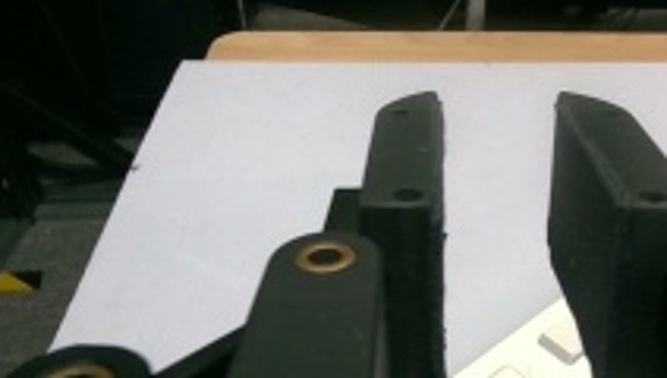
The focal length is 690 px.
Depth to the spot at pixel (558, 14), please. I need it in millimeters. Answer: Somewhere near 2024 mm.
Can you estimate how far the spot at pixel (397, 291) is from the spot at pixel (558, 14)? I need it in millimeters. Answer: Around 2128 mm.
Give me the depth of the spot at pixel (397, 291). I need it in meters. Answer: Somewhere near 0.087 m.
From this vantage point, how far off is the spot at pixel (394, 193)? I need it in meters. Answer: 0.086 m.
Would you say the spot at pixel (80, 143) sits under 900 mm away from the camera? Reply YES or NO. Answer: NO.
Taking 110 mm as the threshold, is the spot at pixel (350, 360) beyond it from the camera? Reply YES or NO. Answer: NO.
